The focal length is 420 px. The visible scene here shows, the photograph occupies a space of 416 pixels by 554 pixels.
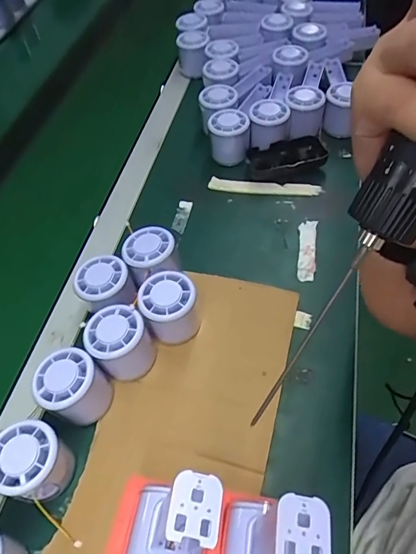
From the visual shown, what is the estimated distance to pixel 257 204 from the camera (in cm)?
56.1

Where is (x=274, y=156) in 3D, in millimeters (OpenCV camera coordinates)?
(93, -169, 593)

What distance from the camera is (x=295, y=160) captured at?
1.844 ft

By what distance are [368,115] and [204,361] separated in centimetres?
30.1

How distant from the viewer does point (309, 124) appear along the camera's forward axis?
59.6 centimetres

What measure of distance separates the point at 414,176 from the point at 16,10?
966 millimetres

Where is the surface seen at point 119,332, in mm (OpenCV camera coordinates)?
(-82, 52, 393)

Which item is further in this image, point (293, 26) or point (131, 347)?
point (293, 26)

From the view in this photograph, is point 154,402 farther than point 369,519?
No

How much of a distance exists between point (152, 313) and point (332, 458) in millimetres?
212

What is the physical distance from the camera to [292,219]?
53.8 cm

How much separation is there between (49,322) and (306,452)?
11.91 inches

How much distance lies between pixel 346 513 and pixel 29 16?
3.458 feet

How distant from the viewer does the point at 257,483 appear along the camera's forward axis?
36.8cm

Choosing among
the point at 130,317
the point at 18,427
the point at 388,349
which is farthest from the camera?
the point at 388,349

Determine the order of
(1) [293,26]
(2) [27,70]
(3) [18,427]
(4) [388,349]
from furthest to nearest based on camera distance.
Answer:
(2) [27,70]
(1) [293,26]
(4) [388,349]
(3) [18,427]

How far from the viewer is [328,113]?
23.05 inches

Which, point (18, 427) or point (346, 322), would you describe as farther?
point (346, 322)

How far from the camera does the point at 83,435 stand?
1.335 ft

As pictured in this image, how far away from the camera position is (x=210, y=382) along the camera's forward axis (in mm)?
415

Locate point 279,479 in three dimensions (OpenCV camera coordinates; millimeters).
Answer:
(63, 179, 373)

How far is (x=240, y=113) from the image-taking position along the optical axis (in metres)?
0.571

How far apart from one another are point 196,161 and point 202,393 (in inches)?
13.12
